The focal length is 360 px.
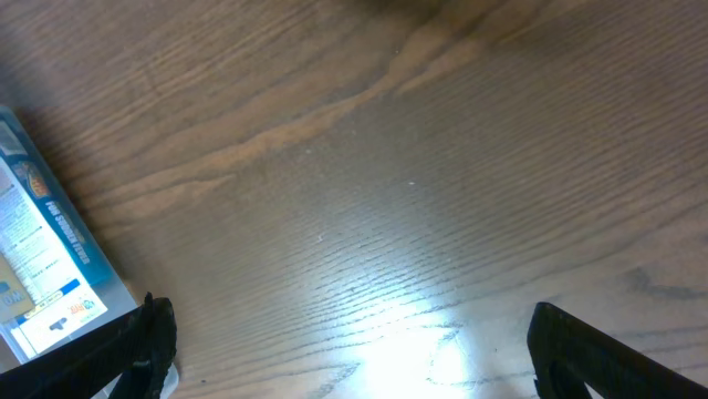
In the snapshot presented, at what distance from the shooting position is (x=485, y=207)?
259mm

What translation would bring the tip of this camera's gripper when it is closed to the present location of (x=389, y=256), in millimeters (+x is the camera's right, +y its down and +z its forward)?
(30, 10, 181)

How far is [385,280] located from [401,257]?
2.3 centimetres

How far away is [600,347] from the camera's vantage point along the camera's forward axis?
0.229 ft

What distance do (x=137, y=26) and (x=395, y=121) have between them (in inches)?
8.37

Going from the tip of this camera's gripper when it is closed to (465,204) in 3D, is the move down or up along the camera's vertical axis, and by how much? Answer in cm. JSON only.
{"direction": "up", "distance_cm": 3.0}

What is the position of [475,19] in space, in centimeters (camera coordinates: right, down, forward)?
(8.3, -11.9, 23.8)

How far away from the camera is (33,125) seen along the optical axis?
0.305 metres

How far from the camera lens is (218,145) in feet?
0.925

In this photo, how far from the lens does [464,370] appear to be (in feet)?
0.929

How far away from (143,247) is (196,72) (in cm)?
15.6

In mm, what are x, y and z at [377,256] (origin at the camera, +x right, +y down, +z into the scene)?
(21, 45, 277)

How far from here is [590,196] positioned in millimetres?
246

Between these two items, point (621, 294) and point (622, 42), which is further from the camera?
point (621, 294)

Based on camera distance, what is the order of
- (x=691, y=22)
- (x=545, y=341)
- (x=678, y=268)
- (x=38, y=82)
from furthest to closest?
(x=38, y=82), (x=678, y=268), (x=691, y=22), (x=545, y=341)

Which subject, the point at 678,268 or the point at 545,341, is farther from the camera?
the point at 678,268

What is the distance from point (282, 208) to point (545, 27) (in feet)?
0.732

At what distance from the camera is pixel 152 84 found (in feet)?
0.925

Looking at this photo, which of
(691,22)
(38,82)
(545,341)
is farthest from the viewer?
(38,82)

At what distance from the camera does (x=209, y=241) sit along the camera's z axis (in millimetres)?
298

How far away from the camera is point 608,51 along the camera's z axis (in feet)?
0.752

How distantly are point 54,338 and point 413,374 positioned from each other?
0.972ft

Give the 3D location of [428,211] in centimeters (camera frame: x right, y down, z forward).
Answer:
(5.8, 1.0, 26.5)

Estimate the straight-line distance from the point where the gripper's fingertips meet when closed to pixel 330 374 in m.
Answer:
0.237

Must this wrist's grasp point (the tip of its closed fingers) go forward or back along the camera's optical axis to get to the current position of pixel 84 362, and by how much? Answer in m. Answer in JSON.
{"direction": "back", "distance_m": 0.030}

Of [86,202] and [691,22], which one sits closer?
[691,22]

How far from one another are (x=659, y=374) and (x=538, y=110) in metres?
0.216
